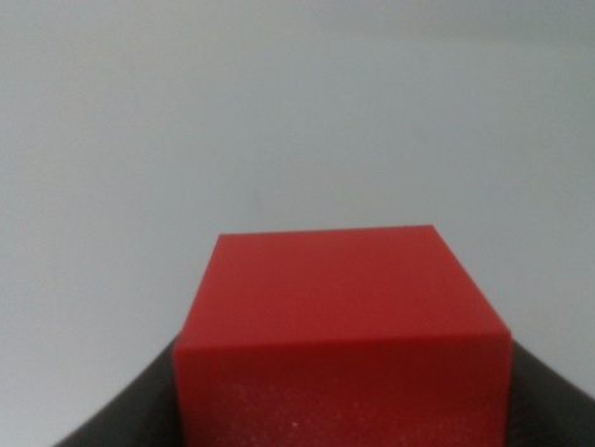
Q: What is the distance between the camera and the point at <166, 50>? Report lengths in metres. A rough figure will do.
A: 0.23
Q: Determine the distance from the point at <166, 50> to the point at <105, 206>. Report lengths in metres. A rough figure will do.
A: 0.07
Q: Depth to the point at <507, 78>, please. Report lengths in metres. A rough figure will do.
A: 0.22
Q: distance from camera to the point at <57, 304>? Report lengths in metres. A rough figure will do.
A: 0.25
